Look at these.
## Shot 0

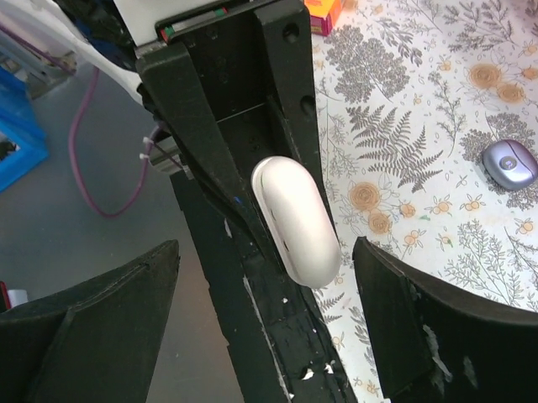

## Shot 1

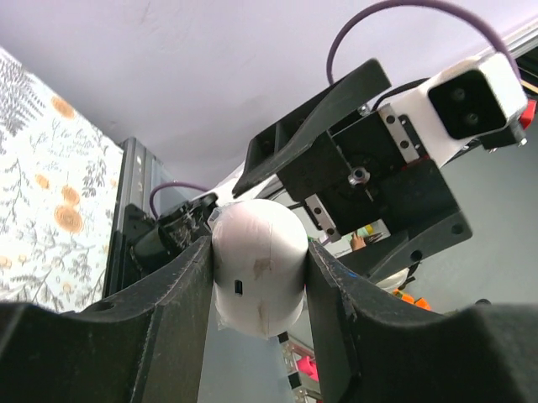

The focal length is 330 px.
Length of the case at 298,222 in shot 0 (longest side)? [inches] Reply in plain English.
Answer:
2.6in end to end.
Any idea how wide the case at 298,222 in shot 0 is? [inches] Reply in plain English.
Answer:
Probably around 1.1in.
